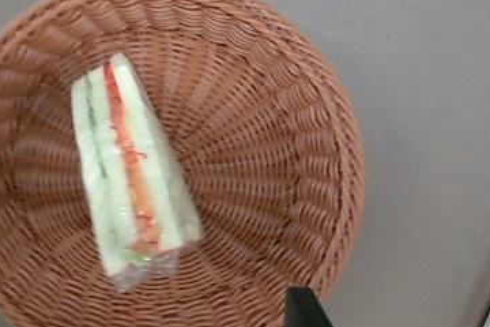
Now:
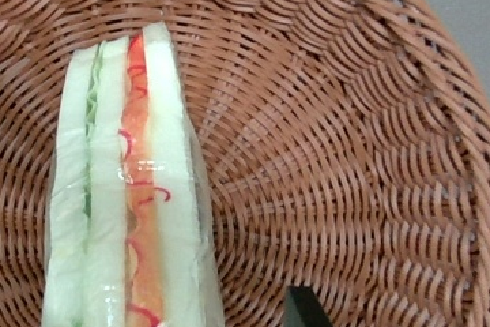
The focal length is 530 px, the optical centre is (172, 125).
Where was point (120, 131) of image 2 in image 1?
[111, 126]
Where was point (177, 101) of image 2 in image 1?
[139, 100]
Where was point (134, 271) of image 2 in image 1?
[135, 199]
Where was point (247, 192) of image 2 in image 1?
[202, 140]
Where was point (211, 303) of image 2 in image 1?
[184, 206]
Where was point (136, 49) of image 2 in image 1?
[109, 73]
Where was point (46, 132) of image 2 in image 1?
[68, 134]
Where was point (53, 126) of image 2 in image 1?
[71, 129]
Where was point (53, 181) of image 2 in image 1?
[81, 163]
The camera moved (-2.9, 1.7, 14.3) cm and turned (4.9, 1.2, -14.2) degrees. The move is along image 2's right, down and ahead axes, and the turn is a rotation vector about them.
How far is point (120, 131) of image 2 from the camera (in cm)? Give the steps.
Match in image 1: (111, 126)
Lens distortion: small
With the camera's turn undone = (111, 126) rotated by (-4.9, -1.2, 14.2) degrees = (96, 155)
Shift in x = 96 - 120 = -24 px
Pixels from centre = 96 - 172 = -76 px
Depth = (focal length × move right - pixels from centre × move ahead) / shift = (530 × (-2.9) - (-76) × 14.3) / (-24) = (-1537 - (-1086.8)) / (-24) = -450.2 / (-24) = 18.8 cm
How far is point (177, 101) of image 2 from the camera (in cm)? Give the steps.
Match in image 1: (139, 100)
Lens distortion: small
With the camera's turn undone = (139, 100) rotated by (-4.9, -1.2, 14.2) degrees = (130, 136)
Shift in x = 130 - 177 = -47 px
Pixels from centre = 130 - 172 = -42 px
Depth = (focal length × move right - pixels from centre × move ahead) / shift = (530 × (-2.9) - (-42) × 14.3) / (-47) = (-1537 - (-600.6)) / (-47) = -936.4 / (-47) = 19.9 cm
